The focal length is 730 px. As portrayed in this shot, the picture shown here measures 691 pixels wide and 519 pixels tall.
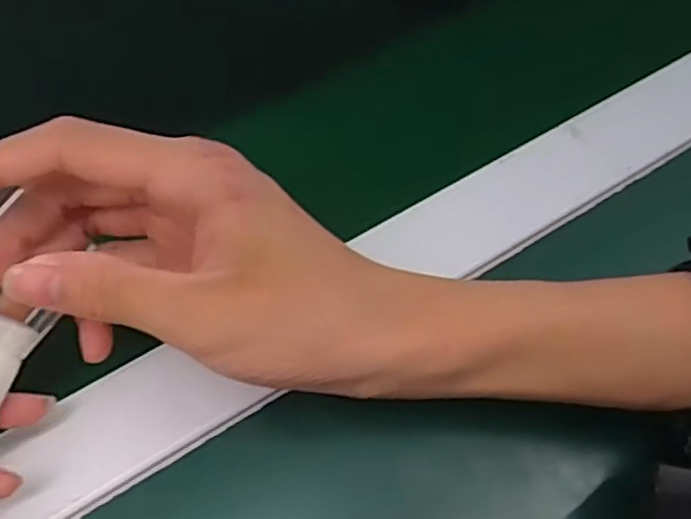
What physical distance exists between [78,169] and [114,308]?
0.044 metres

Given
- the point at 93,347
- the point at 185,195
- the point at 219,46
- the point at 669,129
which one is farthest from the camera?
the point at 219,46

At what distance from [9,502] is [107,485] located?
1.30 inches

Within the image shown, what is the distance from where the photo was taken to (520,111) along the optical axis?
37.1 cm

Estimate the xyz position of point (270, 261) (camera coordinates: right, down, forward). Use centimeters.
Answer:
(-2.3, 0.0, 21.8)

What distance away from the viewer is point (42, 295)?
226mm

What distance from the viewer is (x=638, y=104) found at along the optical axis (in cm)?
34.4

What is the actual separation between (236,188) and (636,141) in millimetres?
206

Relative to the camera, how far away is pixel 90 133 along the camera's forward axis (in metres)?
0.217

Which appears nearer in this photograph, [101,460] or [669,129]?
[101,460]

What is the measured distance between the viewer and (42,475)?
0.856 ft

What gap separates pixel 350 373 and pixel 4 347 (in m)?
0.111

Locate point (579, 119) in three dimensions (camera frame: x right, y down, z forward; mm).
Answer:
(110, -66, 339)

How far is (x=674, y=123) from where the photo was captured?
338 mm

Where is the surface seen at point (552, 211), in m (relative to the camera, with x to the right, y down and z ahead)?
(0.097, -0.023, 0.341)

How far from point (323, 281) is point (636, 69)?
0.731 ft

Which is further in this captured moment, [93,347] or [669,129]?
[669,129]

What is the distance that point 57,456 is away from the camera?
26.5 cm

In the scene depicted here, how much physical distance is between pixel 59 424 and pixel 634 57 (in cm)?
30.9

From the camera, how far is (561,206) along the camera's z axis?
33.6 cm

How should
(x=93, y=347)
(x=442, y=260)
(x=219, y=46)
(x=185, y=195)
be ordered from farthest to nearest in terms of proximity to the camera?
1. (x=219, y=46)
2. (x=442, y=260)
3. (x=93, y=347)
4. (x=185, y=195)

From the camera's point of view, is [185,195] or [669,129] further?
[669,129]

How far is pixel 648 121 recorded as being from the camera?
0.339 meters
